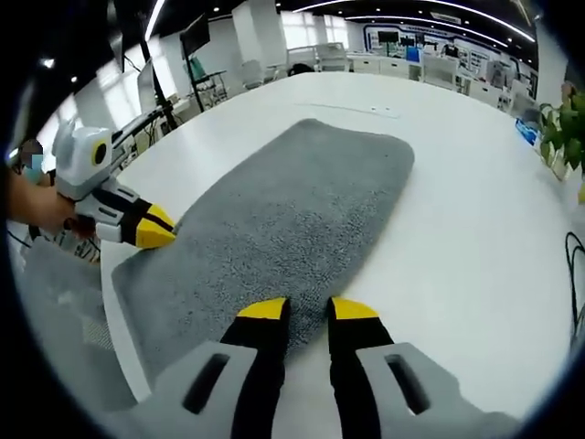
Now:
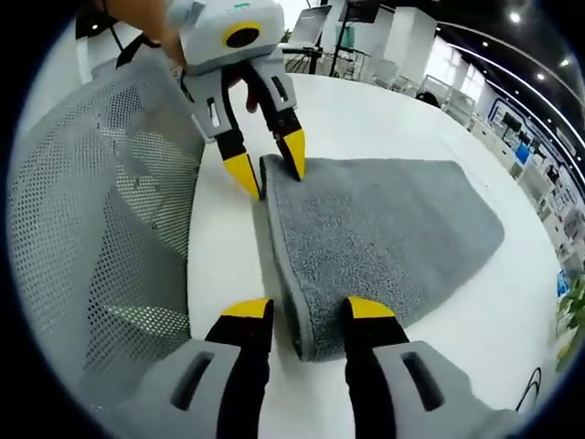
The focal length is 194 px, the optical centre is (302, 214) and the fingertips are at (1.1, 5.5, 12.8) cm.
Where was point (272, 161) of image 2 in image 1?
[121, 268]
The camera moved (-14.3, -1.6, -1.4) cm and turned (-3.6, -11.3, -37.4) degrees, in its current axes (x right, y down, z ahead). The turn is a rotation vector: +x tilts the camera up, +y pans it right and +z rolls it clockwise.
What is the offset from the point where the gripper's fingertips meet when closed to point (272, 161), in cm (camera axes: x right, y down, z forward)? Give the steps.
Match in image 1: (121, 268)
Lens distortion: too large to triangulate
Depth: about 19.6 cm
Right of the camera: about -3.1 cm
Down from the camera: about -5.5 cm
Offset = (right, down, depth) - fingertips = (-3.1, -5.5, 19.6) - (1.1, 5.5, 12.8) = (-4.2, -11.0, 6.8) cm
Is that point where the fingertips would close? no
